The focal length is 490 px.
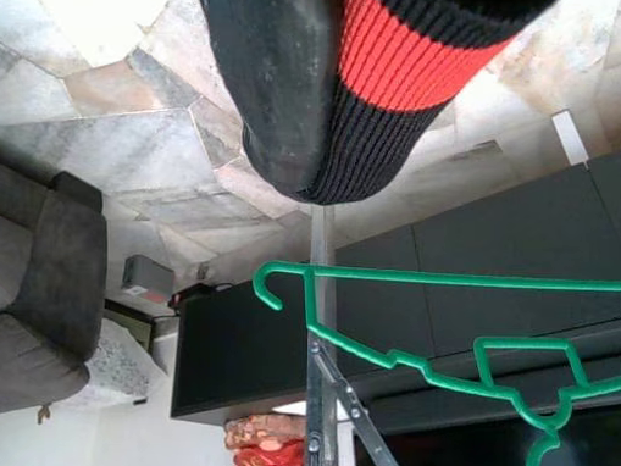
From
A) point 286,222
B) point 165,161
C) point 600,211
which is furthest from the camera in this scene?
point 286,222

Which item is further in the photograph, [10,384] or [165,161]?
[165,161]

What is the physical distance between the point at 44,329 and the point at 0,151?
0.447 meters

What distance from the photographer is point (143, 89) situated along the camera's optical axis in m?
0.999

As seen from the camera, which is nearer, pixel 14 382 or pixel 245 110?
pixel 245 110

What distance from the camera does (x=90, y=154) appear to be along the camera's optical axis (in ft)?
3.817

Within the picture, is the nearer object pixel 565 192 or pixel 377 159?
pixel 377 159

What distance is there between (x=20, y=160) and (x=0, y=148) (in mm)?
50

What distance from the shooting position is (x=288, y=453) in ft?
4.128

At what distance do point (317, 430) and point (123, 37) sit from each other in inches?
30.82

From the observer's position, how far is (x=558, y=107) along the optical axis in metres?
1.098

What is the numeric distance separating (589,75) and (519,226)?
0.372 meters

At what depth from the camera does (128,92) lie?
1.004 m

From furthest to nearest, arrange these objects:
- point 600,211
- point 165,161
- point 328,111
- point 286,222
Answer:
point 286,222, point 165,161, point 600,211, point 328,111

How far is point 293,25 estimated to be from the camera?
7.0 centimetres

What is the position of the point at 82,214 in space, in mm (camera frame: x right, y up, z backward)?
(-563, 46, -1195)

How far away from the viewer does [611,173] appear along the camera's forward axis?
2.968 feet

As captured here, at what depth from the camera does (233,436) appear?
129.7cm

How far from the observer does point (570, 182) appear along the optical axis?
938 mm

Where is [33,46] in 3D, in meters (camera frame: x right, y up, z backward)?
(-0.520, 0.350, -0.903)

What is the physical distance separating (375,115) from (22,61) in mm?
1076

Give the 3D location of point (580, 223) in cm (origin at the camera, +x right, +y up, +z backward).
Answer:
(50.0, 1.7, -90.0)

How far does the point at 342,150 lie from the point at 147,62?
0.979 meters
